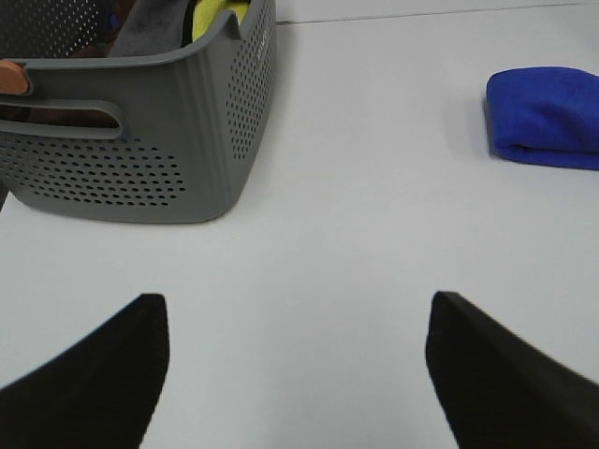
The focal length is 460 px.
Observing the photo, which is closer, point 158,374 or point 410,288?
point 158,374

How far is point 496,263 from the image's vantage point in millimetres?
413

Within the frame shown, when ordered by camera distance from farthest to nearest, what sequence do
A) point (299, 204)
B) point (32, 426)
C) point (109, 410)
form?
point (299, 204) → point (109, 410) → point (32, 426)

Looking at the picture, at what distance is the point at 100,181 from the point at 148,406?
336mm

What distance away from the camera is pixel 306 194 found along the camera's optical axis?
474 millimetres

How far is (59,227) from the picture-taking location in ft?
1.502

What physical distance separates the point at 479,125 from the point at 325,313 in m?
0.296

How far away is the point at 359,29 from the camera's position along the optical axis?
67.2 centimetres

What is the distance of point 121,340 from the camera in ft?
0.300

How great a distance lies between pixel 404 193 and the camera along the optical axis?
470 millimetres

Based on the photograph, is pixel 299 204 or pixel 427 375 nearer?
pixel 427 375

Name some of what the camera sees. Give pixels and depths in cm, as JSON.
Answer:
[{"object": "towel", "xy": [547, 114], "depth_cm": 46.3}]

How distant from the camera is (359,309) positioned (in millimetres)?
389

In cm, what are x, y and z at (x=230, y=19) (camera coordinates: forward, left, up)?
(34.9, 5.0, 13.9)

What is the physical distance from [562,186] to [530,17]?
0.333 metres

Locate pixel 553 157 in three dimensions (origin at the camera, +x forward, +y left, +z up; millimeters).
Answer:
(481, -264, 48)

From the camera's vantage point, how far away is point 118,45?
0.489 m

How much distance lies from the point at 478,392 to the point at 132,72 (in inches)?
11.57
